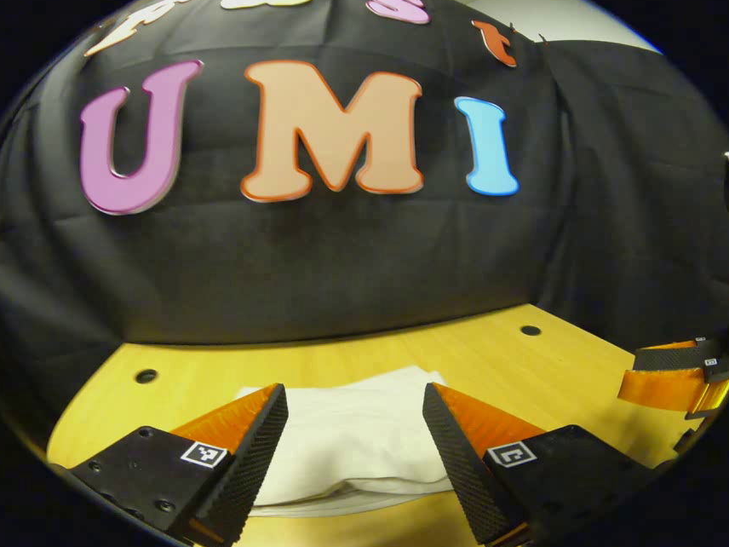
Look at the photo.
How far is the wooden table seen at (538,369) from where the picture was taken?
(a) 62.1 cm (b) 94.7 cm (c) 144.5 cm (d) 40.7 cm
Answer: d
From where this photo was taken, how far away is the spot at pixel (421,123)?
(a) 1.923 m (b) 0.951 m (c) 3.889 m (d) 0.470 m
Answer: d
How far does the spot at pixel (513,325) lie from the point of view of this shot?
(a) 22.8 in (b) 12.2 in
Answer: a
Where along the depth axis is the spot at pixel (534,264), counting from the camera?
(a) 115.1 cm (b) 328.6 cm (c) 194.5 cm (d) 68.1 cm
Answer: d
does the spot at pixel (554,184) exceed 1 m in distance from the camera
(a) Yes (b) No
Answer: b
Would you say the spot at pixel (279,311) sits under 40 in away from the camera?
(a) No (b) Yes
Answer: b
